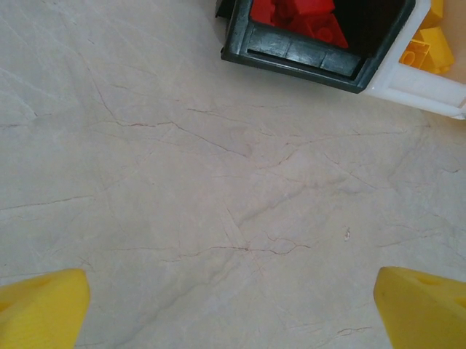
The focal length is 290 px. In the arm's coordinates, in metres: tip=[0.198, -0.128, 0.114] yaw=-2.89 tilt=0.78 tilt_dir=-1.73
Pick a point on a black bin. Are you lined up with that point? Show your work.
Black bin: pixel (371, 23)
Going straight down, the gripper lands at: (174, 266)
Gap right in the image ≈ 0.133 m
Gap up in the image ≈ 0.174 m
Image right, in the arm's axes = (cos(yaw), sin(yaw)) = (cos(-2.89), sin(-2.89)) = (-0.969, -0.249)
Image up, in the arm's axes = (-sin(yaw), cos(yaw)) = (0.249, -0.969)
Move = gap right · image right + gap up · image up = 0.133 · (-0.969, -0.249) + 0.174 · (0.249, -0.969) = (-0.086, -0.202) m
Target = tip + move = (0.198, -0.128) + (-0.086, -0.202) = (0.112, -0.330) m
Length of the move = √((-0.086)² + (-0.202)²) = 0.220 m
Lined up (within 0.02 m)? 0.220 ≥ 0.02, so no
